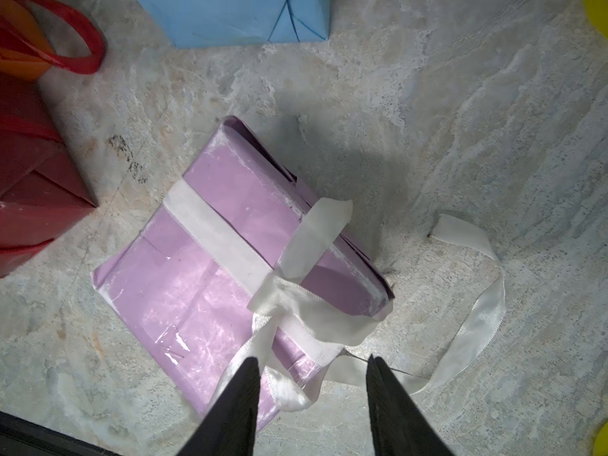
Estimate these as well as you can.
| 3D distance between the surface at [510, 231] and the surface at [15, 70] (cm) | 46.6 |
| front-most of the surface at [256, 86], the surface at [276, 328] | surface at [276, 328] |
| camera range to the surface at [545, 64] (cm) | 19.9 |
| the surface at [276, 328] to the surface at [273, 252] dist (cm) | 3.9 |
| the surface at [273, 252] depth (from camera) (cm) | 14.9 |
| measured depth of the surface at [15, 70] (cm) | 24.5 |
